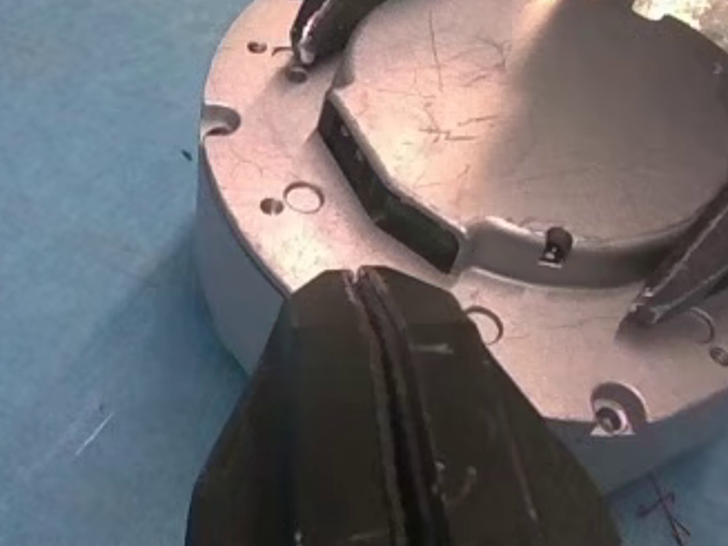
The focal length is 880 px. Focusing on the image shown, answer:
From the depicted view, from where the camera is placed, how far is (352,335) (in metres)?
0.079

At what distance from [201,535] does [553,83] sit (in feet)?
0.283

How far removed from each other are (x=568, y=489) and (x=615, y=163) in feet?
0.200

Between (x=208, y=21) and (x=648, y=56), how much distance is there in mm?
110

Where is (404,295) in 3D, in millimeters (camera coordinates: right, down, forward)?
(4, 2, 90)

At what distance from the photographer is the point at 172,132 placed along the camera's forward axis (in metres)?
0.177

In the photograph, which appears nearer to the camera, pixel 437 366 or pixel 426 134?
pixel 437 366

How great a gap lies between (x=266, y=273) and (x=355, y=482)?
0.160 ft

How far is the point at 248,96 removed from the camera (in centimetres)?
12.5

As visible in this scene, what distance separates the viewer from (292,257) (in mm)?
109

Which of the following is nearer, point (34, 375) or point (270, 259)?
point (270, 259)

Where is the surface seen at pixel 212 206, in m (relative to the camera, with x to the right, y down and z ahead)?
(-0.020, -0.009, 0.116)

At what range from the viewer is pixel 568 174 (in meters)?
0.115

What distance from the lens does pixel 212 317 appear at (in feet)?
0.443

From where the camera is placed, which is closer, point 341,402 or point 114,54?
point 341,402

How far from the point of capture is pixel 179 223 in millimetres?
160

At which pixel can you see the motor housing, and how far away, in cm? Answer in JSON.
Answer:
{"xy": [239, 268], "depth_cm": 11.5}

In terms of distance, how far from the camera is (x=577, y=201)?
11.3cm
